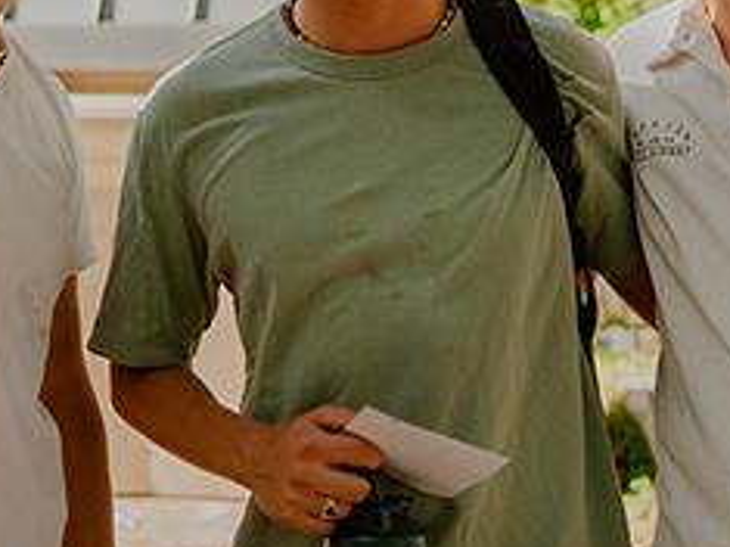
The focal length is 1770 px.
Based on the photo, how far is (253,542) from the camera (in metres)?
2.67

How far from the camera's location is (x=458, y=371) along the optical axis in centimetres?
252

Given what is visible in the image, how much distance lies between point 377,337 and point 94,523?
536 millimetres

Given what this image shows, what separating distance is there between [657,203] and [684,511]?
44 cm

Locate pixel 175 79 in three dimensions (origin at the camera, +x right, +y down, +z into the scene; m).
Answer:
(-0.29, -0.30, 2.68)

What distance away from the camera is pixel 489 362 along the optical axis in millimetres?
2529

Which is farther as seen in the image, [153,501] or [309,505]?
[153,501]

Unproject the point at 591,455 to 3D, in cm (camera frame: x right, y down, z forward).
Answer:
(34, 27, 268)

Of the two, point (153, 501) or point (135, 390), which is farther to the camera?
point (153, 501)

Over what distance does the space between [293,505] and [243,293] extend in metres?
0.34

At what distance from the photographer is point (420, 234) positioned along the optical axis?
2509mm

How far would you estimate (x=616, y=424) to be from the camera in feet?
28.7

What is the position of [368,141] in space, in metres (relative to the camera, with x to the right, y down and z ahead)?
(0.00, -0.19, 2.56)

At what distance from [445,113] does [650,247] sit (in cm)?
36

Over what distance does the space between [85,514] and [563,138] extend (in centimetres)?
91

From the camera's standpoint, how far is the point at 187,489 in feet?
26.2

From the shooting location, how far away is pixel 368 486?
240 cm

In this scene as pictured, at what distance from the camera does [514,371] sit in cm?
254

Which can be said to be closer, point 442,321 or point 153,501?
point 442,321

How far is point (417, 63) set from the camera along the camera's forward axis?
2.62 m

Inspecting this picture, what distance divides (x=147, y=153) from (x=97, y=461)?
18.4 inches
